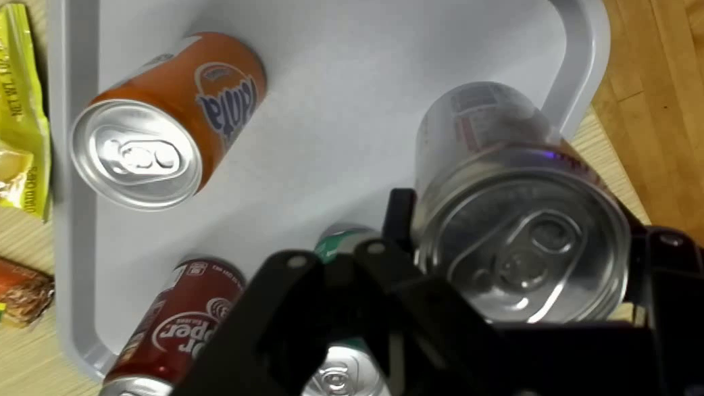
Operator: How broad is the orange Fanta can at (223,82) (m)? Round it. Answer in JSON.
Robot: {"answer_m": 0.06}
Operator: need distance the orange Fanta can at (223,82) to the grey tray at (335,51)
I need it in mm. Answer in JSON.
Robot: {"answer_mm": 74}
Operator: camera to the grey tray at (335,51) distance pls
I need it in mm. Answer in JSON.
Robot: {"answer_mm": 293}
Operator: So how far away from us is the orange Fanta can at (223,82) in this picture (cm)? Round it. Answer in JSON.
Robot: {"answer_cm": 24}
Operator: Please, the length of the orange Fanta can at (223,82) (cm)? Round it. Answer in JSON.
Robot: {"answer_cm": 11}
